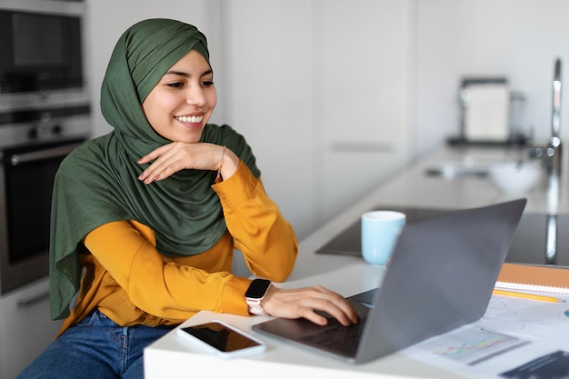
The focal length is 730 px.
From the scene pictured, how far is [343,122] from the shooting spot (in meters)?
4.16

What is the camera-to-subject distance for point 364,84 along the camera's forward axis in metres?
4.09

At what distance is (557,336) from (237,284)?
0.57 m

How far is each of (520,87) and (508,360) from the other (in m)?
3.07

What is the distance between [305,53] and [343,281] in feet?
9.02

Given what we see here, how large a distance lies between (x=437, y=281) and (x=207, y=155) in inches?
26.1

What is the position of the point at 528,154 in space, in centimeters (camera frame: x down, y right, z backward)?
(-16, 111, -335)

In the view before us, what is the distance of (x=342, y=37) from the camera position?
4.07 metres

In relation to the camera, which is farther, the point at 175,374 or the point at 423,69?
the point at 423,69

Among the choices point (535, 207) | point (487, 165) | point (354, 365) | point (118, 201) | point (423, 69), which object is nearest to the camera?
point (354, 365)

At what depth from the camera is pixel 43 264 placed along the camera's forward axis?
2.62m

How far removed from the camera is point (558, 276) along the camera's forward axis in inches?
61.5

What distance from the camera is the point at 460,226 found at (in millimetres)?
1117

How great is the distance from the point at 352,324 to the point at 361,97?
2.98 metres

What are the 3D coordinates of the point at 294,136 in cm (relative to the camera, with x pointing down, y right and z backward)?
(-30, 5, -422)

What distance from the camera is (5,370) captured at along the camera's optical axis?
2.45 metres

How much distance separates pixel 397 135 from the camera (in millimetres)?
4082

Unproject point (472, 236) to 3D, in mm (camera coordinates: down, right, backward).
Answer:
(75, 297, -1163)

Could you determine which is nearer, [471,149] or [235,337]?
[235,337]

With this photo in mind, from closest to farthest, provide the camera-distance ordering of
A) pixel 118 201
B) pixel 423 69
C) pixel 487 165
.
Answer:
pixel 118 201 < pixel 487 165 < pixel 423 69

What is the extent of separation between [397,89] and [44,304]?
7.45 ft

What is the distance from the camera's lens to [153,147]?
1688 mm

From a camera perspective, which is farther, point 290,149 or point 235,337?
point 290,149
